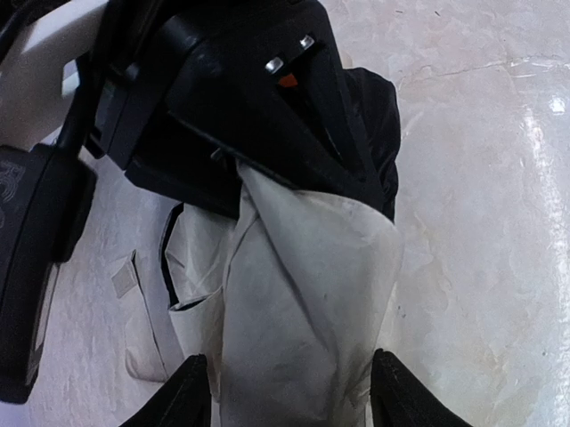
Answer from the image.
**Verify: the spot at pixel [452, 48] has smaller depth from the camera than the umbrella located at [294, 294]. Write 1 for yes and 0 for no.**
0

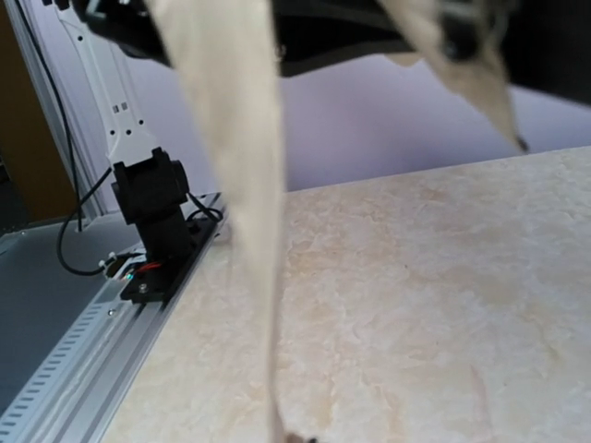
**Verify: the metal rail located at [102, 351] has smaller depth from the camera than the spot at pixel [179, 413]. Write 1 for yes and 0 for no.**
0

